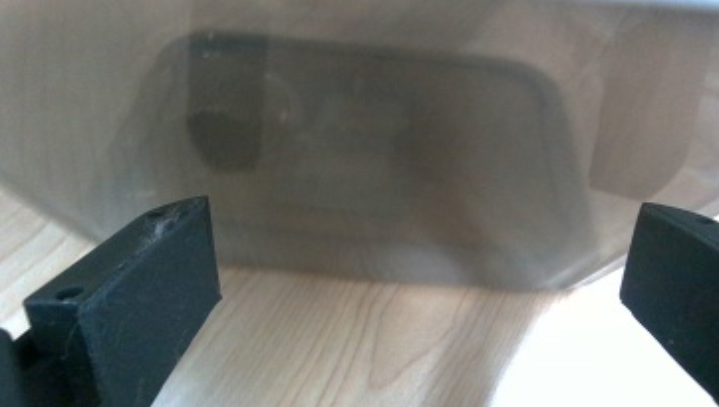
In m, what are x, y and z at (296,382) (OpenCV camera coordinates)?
(-0.019, 0.055, 0.133)

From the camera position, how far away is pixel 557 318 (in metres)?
0.146

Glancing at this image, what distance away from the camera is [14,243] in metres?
0.155

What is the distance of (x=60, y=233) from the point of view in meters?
0.157

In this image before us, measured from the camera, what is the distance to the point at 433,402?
5.14 inches

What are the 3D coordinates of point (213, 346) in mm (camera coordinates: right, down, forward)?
(-46, 45, 138)

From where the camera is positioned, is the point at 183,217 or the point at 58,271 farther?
the point at 58,271

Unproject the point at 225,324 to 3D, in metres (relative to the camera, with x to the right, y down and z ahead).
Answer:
(-0.043, 0.039, 0.142)

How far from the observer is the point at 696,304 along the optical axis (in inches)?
2.70

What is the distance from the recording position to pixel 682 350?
72 millimetres

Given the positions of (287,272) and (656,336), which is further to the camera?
(287,272)

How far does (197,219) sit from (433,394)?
3.63 inches

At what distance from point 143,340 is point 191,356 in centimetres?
7.6

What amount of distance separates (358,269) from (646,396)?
0.102 metres

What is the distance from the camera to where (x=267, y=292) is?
14.8cm

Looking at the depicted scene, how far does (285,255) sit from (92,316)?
9.3cm

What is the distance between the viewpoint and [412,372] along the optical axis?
0.135 meters

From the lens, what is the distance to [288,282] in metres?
0.150

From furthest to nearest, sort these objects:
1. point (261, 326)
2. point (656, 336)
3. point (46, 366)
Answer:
1. point (261, 326)
2. point (656, 336)
3. point (46, 366)

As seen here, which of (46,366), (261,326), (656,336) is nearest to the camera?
(46,366)

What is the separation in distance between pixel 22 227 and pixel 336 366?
0.122 meters

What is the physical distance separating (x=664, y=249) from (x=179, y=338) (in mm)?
87

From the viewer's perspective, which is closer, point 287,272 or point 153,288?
point 153,288
